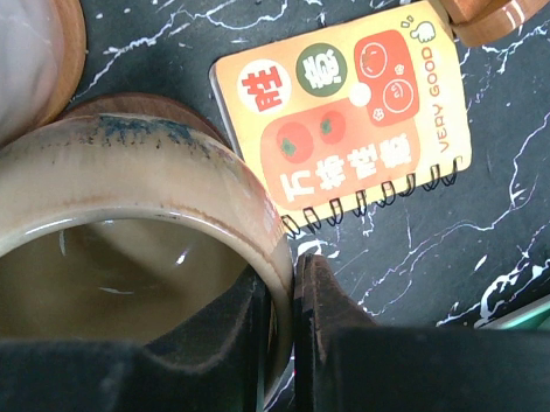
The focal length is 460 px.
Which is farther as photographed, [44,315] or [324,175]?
[324,175]

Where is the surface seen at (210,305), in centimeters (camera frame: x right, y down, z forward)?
(-1.3, 2.1, 9.8)

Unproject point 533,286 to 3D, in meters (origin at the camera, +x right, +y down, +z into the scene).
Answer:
(0.151, 0.047, 0.256)

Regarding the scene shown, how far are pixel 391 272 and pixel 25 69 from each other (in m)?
0.183

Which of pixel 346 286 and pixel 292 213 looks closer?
pixel 292 213

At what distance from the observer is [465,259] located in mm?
243

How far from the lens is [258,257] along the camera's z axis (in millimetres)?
112

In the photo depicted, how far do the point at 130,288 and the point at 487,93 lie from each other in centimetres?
18.7

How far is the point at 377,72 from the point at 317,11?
0.037 metres

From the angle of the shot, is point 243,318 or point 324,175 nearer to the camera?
point 243,318

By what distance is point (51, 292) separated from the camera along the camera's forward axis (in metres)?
0.168

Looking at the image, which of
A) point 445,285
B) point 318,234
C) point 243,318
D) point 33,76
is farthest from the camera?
point 445,285

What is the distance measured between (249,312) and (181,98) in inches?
5.04

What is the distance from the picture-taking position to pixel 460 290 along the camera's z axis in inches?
9.77

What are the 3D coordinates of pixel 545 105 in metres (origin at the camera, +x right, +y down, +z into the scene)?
(0.139, -0.052, 0.225)

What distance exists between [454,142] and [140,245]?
0.486ft

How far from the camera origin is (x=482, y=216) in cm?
23.7

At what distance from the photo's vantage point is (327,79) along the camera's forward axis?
193mm

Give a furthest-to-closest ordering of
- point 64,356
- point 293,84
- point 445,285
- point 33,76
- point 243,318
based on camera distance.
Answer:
1. point 445,285
2. point 293,84
3. point 33,76
4. point 243,318
5. point 64,356

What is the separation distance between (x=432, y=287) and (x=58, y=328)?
18.0 centimetres

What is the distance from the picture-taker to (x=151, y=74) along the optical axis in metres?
0.192

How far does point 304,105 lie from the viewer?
0.194 metres

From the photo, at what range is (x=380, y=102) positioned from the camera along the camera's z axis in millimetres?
199
